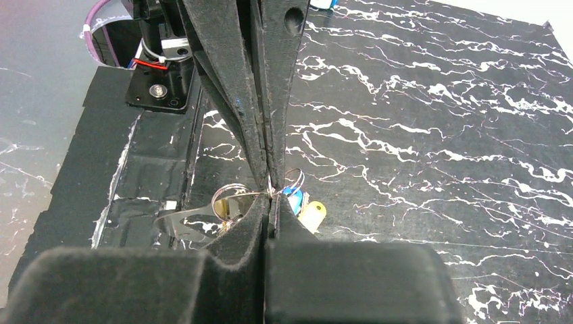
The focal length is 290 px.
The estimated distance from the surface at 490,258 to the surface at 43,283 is 42.3 centimeters.
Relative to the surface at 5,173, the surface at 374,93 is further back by 15.7 centimeters.
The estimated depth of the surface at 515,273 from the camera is 34.2 centimeters.
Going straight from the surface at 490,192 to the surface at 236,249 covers 42.6 centimeters.
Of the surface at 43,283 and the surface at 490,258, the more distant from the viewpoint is the surface at 490,258.
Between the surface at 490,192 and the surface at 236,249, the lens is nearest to the surface at 236,249.
